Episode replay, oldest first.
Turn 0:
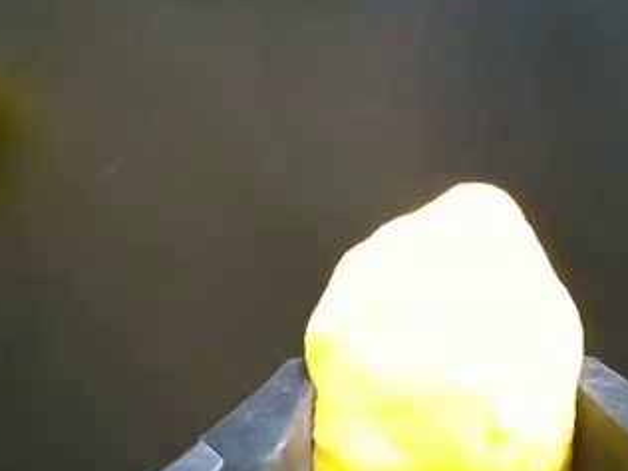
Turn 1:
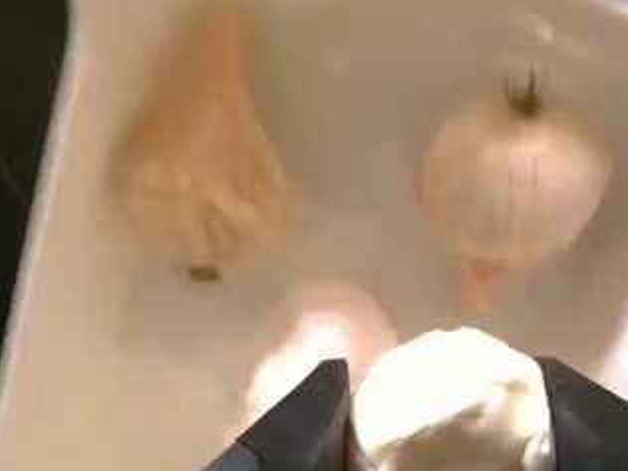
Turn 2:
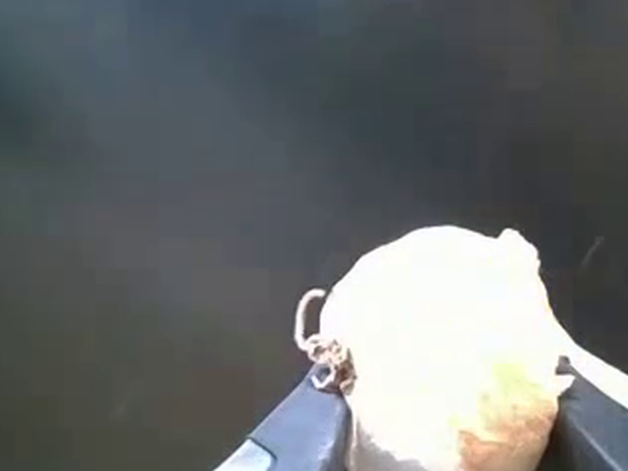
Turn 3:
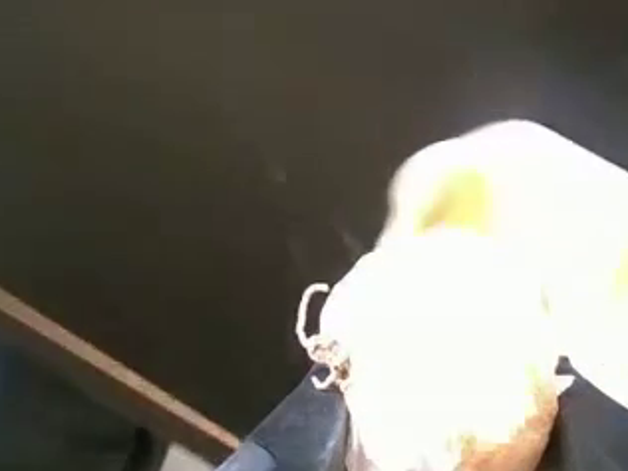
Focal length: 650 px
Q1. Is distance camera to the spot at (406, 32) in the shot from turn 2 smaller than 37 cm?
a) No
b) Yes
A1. b) Yes

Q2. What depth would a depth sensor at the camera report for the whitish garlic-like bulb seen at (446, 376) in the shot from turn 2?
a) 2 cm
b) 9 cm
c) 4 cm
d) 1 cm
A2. b) 9 cm

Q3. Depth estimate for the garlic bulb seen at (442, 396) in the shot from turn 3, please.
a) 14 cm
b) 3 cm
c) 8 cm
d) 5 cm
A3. c) 8 cm

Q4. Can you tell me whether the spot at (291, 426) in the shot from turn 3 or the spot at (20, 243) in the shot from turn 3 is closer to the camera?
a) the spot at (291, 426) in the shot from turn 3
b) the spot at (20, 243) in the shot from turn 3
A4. a) the spot at (291, 426) in the shot from turn 3

